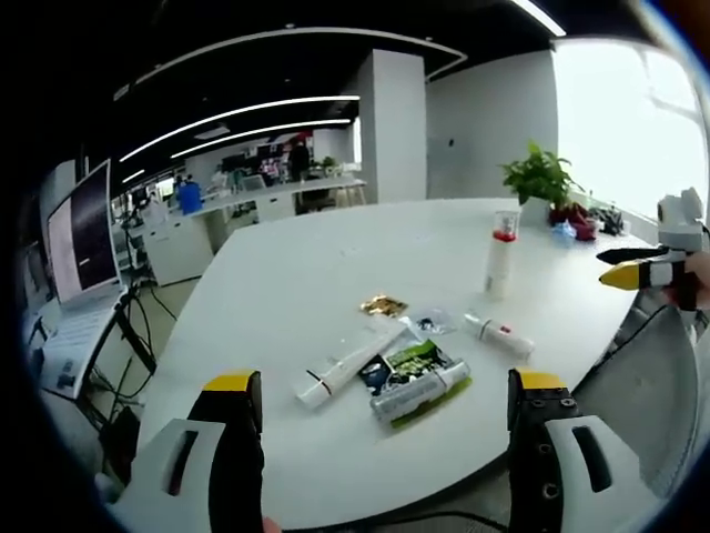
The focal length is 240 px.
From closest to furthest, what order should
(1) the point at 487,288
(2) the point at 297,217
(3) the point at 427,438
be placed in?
(3) the point at 427,438 < (1) the point at 487,288 < (2) the point at 297,217

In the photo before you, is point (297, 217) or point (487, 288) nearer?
point (487, 288)

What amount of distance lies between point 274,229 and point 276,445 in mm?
903

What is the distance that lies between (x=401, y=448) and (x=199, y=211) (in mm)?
2866

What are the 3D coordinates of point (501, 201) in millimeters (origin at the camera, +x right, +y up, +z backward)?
(821, 476, -1354)

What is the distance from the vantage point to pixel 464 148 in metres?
2.736

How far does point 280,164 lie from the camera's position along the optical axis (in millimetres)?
4225

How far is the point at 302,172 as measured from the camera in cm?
347.2

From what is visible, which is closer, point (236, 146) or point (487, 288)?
point (487, 288)

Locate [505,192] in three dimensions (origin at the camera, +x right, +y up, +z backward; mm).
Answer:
(1509, 958, -2385)

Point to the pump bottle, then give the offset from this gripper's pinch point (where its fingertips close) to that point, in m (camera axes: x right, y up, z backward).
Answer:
(501, 253), offset (0.222, 0.085, -0.252)

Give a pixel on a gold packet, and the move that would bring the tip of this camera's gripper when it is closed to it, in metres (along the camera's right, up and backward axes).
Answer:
(383, 304), offset (0.012, -0.007, -0.305)

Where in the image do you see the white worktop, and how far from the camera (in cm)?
(333, 278), 52.9 cm

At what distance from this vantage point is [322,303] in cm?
43.8

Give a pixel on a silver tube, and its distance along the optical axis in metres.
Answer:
(422,391), 0.228 metres

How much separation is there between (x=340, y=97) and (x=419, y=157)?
8.654 ft

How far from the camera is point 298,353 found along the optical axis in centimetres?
32.3

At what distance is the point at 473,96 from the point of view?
2.254 meters

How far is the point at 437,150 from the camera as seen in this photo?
3.201 m

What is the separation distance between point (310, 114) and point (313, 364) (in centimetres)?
596.5

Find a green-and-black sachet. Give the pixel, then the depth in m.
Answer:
(408, 364), 0.295 m

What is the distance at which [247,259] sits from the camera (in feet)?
2.153

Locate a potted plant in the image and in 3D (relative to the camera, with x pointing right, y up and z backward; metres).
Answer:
(541,178), at (0.697, 0.405, -0.762)
